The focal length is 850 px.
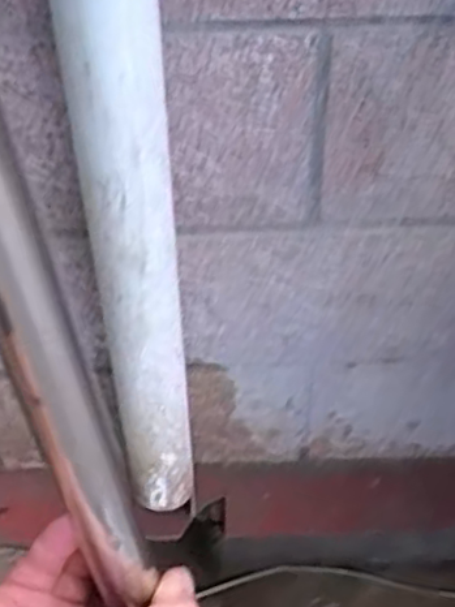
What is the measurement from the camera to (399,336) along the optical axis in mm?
974

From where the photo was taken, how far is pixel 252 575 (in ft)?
3.87

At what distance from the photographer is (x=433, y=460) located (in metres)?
1.15

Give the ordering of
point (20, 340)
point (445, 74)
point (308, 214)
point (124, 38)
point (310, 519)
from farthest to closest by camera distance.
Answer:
point (310, 519) → point (308, 214) → point (445, 74) → point (124, 38) → point (20, 340)

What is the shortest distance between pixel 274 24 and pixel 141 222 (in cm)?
19.2

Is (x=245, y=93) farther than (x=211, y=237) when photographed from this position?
No

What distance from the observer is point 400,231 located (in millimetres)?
864

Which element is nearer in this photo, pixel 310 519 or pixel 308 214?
pixel 308 214

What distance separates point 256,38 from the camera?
716 millimetres

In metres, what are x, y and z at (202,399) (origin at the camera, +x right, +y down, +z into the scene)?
(-0.031, 0.120, 1.061)

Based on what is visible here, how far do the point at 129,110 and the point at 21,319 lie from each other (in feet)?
1.35

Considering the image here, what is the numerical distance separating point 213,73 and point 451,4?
0.20 metres

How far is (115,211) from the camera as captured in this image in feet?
2.29

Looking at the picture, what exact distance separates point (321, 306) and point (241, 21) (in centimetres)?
33.7

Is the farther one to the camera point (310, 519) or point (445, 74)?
point (310, 519)

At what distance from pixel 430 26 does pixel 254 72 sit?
0.15m

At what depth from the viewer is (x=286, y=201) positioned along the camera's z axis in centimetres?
83.6

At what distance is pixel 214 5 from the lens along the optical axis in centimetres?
69.7

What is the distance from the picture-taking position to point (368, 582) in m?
1.17

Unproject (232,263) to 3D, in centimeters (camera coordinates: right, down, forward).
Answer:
(0.5, -4.0, 88.8)

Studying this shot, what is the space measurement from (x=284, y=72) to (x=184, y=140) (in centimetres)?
10.9

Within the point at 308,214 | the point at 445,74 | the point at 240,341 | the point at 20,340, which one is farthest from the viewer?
the point at 240,341

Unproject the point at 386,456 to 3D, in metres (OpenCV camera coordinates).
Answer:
(0.219, 0.211, 1.162)
